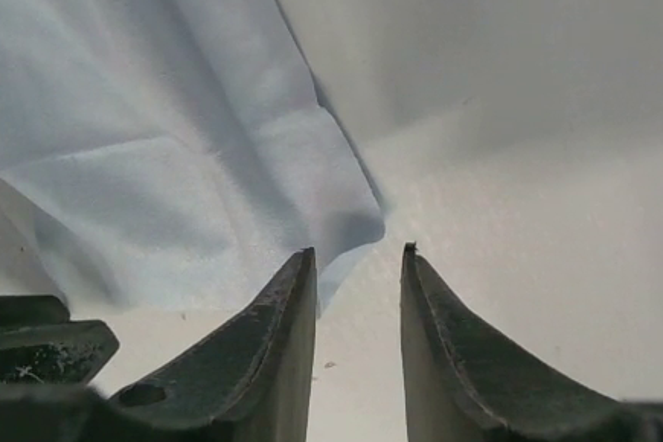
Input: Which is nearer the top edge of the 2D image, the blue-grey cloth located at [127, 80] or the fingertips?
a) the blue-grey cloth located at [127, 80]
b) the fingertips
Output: a) the blue-grey cloth located at [127, 80]
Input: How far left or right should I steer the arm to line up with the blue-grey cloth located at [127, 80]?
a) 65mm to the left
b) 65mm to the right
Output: a) 65mm to the left
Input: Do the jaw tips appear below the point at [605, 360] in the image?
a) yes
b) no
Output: b) no
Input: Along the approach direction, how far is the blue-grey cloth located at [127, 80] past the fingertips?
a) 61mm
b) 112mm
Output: a) 61mm
